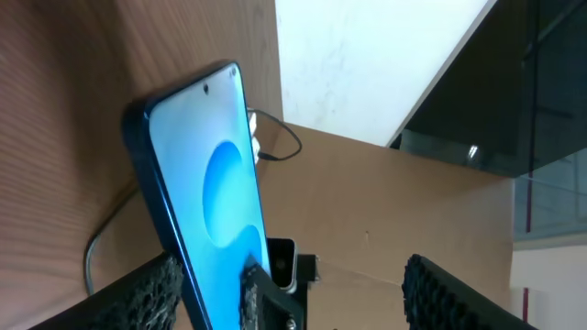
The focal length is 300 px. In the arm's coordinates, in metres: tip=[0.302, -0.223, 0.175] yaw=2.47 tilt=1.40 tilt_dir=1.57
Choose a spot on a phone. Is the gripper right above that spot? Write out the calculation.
Phone: at (184, 123)
Going straight down, the gripper lands at: (187, 238)
Offset right in the picture ~ 0.034 m
Offset up in the picture ~ 0.013 m
Picture right, in the arm's axes = (cos(yaw), sin(yaw)) = (cos(2.47), sin(2.47)) = (-0.783, 0.622)
Picture up, in the arm's axes = (-sin(yaw), cos(yaw)) = (-0.622, -0.783)
Move = offset right * picture right + offset up * picture up = 0.034 * (-0.783, 0.622) + 0.013 * (-0.622, -0.783) = (-0.035, 0.011) m
New position = tip + move = (0.302, -0.223) + (-0.035, 0.011) = (0.267, -0.212) m
Distance to move = sqrt((-0.035)**2 + 0.011**2) = 0.037 m
Lined up (within 0.02 m)? 0.037 >= 0.02, so no
